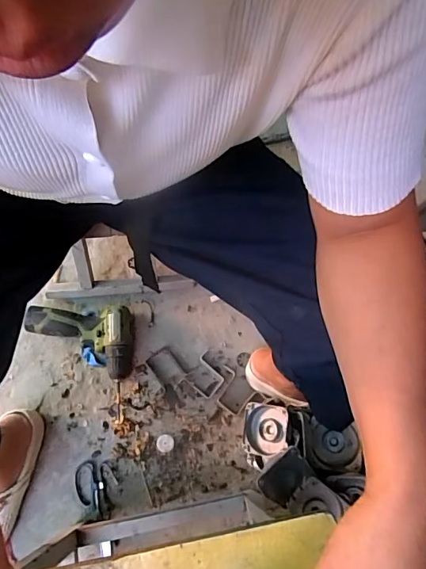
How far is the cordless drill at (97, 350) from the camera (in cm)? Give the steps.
Endpoints: (25, 318), (123, 417)
True span ≈ 25.7 cm
Span in the image = √((123 − 25)² + (417 − 318)²) = 139 px
Focal length ≈ 440 px
Distance from the camera = focal length × true span / span in the image = 440 × 25.7 / 139 = 81.4 cm
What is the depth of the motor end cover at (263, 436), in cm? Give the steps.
Endpoints: (261, 403), (261, 471)
True span ≈ 11.6 cm
Span in the image = 471 − 403 = 68 px
Distance from the camera = focal length × true span / span in the image = 440 × 11.6 / 68 = 75.1 cm
